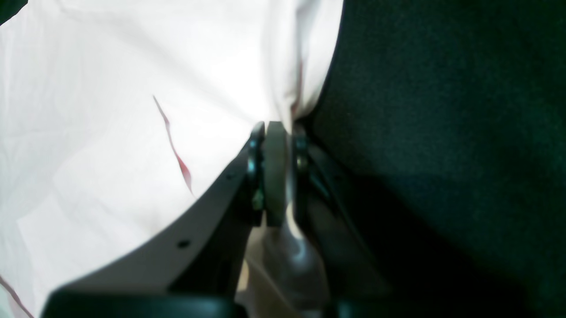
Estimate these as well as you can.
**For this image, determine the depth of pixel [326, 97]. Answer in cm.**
10.7 centimetres

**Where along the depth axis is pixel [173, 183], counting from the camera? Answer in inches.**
5.7 inches

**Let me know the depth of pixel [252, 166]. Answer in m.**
0.090 metres

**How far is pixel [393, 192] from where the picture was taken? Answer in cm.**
10.5 centimetres

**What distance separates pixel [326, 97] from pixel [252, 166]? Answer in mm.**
46 millimetres

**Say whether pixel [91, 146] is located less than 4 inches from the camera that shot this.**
no

